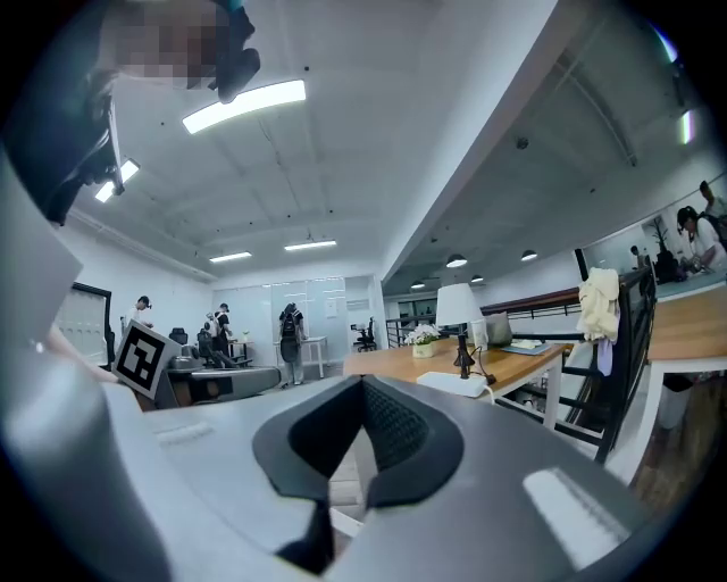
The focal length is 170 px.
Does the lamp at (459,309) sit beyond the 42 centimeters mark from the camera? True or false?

True.

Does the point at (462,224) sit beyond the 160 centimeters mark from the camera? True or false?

True.

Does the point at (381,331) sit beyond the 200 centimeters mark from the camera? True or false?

True.

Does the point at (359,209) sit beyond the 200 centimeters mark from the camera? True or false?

True.

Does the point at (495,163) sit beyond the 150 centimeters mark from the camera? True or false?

True.

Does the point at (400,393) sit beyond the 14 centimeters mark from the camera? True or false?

False.

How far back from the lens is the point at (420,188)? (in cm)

Approx. 196 centimeters.

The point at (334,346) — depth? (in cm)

Approx. 436 centimeters.

